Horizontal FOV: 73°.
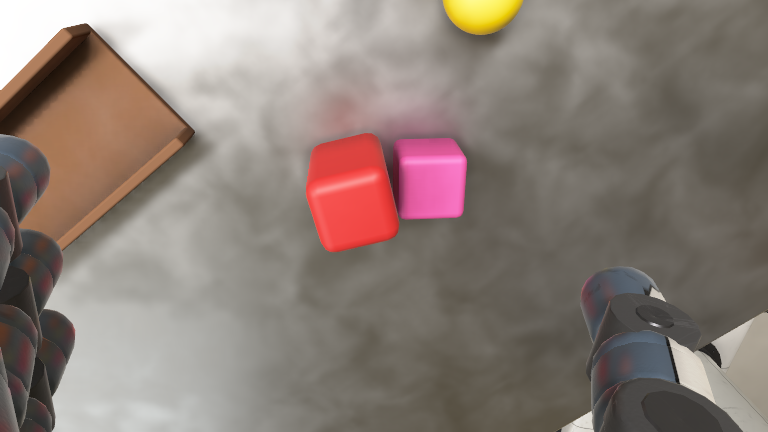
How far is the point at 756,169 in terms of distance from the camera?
44.5 centimetres

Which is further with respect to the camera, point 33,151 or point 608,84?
point 608,84

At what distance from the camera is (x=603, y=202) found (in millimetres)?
447

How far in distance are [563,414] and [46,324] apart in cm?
54.2

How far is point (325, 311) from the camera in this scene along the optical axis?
0.474 metres

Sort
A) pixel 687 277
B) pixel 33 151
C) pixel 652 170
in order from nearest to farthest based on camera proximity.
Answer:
pixel 33 151 < pixel 652 170 < pixel 687 277

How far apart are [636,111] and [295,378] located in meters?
0.387

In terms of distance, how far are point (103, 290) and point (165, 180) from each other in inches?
4.79

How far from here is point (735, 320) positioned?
0.517m

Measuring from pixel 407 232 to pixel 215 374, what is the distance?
0.233m

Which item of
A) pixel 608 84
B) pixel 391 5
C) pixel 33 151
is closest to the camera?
pixel 33 151

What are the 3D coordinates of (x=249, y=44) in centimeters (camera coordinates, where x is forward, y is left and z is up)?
(36.9, 9.6, 12.2)

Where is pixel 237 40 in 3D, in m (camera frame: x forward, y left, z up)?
(0.368, 0.104, 0.124)

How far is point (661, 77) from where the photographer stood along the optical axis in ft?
1.323

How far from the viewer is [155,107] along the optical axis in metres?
0.376

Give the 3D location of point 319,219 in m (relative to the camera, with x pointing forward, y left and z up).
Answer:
(0.335, 0.042, -0.002)

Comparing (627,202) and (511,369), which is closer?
(627,202)

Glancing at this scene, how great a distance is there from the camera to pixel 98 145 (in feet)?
1.261

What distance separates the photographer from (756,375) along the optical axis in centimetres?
175.0

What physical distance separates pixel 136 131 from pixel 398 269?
23.7 cm

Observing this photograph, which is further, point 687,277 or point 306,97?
point 687,277

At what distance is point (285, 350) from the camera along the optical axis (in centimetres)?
49.0

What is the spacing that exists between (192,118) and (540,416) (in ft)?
1.490
